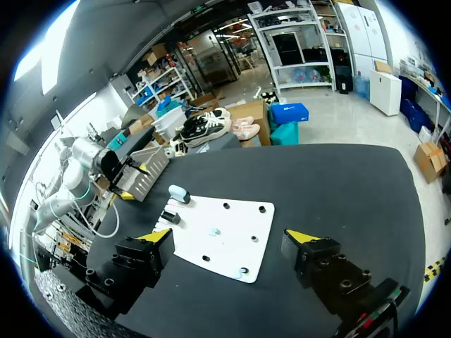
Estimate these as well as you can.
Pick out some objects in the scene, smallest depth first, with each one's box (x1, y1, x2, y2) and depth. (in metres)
white plastic board: [154, 196, 274, 283], 0.271 m
gray plastic basket: [117, 146, 169, 201], 0.476 m
black and white sneaker: [180, 112, 231, 148], 0.776 m
black and white sneaker: [183, 108, 231, 128], 0.838 m
pink shoe: [233, 124, 260, 141], 0.881 m
pink shoe: [232, 116, 254, 130], 0.972 m
blue box: [271, 103, 309, 125], 1.127 m
cardboard box: [228, 100, 271, 146], 1.137 m
white plastic bin: [152, 106, 187, 142], 1.622 m
cardboard box: [129, 114, 154, 135], 2.027 m

